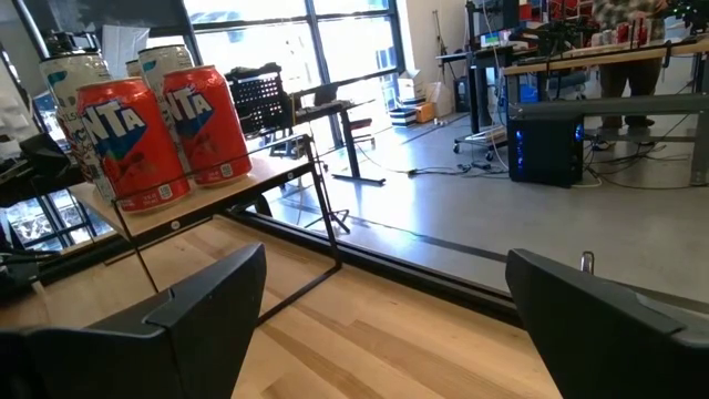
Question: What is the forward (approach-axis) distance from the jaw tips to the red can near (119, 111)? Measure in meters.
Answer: 0.222m.

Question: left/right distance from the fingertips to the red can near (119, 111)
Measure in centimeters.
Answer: 22.2cm to the left.

